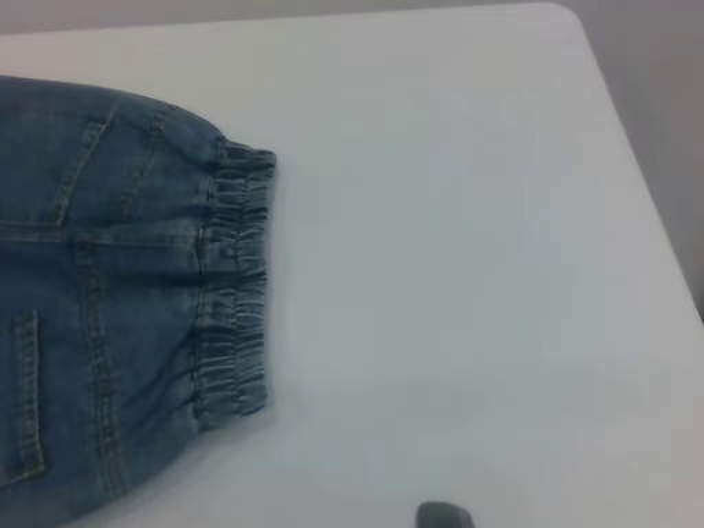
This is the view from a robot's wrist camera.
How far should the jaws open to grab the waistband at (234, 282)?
4.1 centimetres

